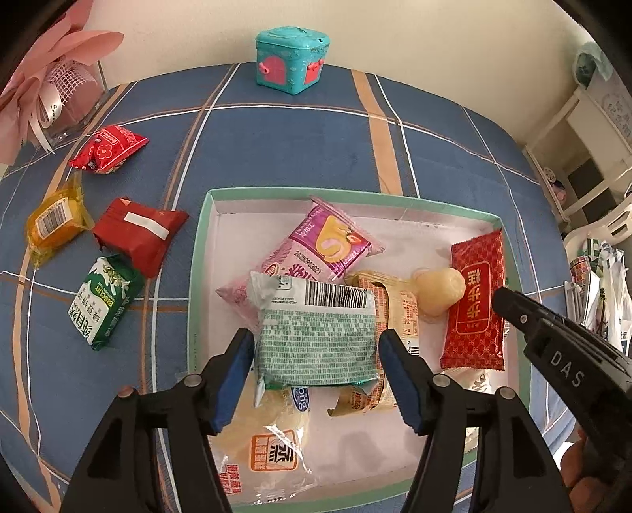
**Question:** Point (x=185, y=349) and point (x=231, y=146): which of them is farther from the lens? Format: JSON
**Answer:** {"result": "point (x=231, y=146)"}

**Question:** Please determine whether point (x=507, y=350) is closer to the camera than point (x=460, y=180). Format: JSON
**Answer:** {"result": true}

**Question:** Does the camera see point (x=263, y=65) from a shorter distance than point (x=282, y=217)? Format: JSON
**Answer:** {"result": false}

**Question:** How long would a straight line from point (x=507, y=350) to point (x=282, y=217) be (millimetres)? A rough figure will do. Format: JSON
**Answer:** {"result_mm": 265}

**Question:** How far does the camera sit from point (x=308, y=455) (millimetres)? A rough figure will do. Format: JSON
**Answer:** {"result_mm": 138}

